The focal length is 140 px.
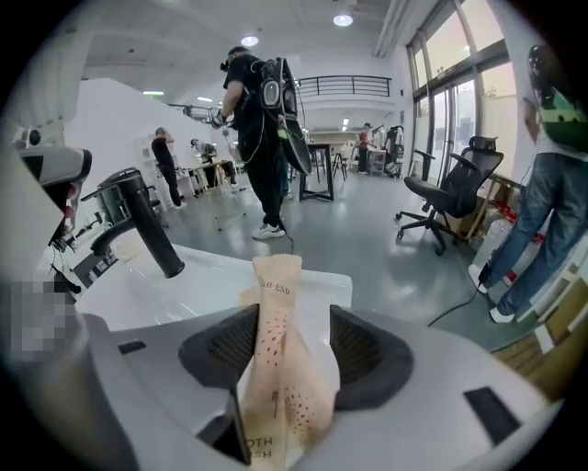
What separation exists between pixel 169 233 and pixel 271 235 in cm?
148.4

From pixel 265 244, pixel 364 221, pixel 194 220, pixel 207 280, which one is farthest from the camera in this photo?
pixel 194 220

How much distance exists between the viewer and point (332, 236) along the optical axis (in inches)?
44.03

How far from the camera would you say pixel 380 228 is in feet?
3.864

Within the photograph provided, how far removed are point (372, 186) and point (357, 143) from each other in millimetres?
2176

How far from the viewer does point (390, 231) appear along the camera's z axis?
1.128 metres

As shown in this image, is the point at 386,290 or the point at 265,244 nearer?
the point at 386,290

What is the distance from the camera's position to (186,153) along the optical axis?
294.5 cm

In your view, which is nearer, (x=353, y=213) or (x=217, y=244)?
(x=217, y=244)

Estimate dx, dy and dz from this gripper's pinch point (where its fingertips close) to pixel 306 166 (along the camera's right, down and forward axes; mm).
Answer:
(78, -460, 599)

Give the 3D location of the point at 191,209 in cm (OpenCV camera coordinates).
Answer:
(-189.2, -57.9, 221.7)

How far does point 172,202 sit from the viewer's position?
260.6 centimetres

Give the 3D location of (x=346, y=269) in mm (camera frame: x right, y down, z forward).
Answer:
(333, 179, 827)

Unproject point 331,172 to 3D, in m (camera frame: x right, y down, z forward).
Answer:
(0.474, -0.851, 1.610)

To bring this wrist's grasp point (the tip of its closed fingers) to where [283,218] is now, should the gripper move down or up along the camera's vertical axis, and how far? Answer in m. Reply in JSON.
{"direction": "up", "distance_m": 0.287}

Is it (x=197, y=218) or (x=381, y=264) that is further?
(x=197, y=218)

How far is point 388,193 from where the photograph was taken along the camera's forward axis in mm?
2059

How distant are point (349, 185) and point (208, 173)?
4050 millimetres

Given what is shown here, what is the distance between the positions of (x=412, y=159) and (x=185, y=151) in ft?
21.370

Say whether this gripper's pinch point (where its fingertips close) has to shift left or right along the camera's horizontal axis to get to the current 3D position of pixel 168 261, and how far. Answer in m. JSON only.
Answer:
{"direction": "left", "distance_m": 0.208}

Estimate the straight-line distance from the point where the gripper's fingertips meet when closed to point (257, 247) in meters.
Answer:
1.006

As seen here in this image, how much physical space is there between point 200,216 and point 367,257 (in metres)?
2.145

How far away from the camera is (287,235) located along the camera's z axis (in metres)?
1.162

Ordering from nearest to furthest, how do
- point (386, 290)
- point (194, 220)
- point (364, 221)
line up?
1. point (386, 290)
2. point (364, 221)
3. point (194, 220)

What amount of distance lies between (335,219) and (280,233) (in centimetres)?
59.2

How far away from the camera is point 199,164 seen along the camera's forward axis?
11.314ft

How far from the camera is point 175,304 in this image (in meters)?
0.163
